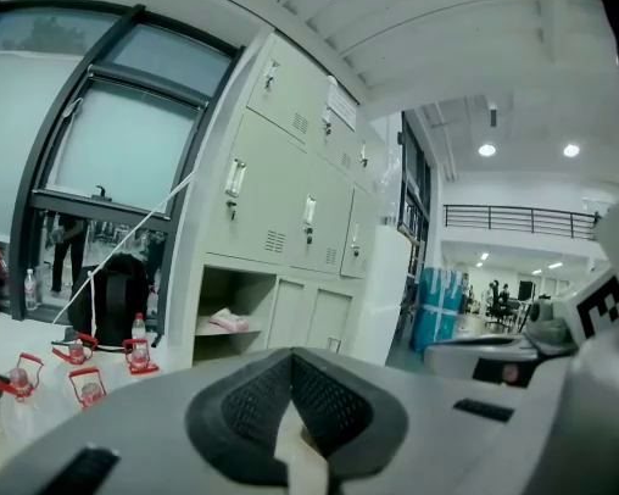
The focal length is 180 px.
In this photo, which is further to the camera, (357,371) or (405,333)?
(405,333)

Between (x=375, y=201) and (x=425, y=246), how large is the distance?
5.315 metres

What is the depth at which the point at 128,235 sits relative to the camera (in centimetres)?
54.0

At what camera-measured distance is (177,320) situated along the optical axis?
0.473m

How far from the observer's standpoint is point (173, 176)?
35.08 inches

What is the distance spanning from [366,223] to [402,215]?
281.7 centimetres

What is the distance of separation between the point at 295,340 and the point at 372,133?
1153 mm

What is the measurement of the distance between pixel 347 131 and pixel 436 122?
5.187 metres

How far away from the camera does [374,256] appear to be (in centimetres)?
107.9

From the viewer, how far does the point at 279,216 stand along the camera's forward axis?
1.901ft

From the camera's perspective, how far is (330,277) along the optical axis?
2.591ft

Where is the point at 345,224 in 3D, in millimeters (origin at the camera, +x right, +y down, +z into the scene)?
(164, -103, 836)

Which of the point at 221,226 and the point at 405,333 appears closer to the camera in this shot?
the point at 221,226

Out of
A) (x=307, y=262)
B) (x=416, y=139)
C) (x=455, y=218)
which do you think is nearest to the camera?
(x=307, y=262)

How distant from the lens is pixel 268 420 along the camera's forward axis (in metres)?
0.073

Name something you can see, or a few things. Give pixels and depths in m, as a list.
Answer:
- packet (228,318): 0.544 m

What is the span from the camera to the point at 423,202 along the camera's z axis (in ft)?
15.550

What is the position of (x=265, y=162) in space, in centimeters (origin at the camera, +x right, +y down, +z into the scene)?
(-13.1, -26.1, 52.7)
